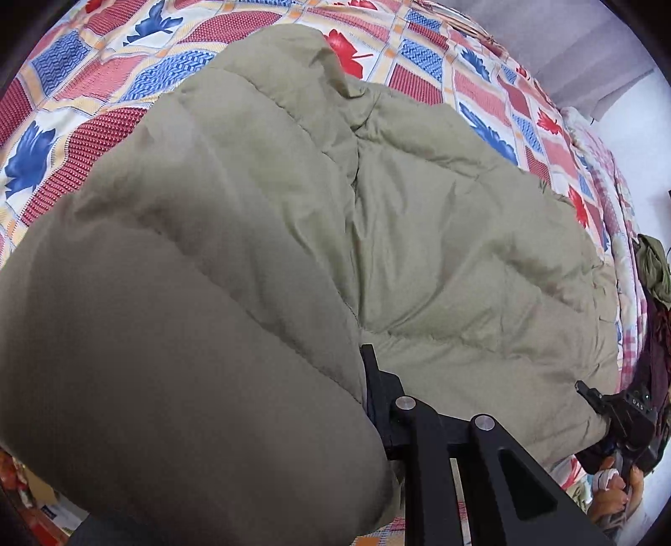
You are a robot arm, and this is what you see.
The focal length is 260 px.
farther of pixel (231, 109) and pixel (327, 142): pixel (327, 142)
farther of pixel (288, 158) and pixel (379, 128): pixel (379, 128)
farther of pixel (420, 110) and pixel (351, 238): pixel (420, 110)
pixel (297, 126) z-depth (millimeters): 124
Distance (pixel (297, 126), pixel (420, 110)) (millimeters): 105
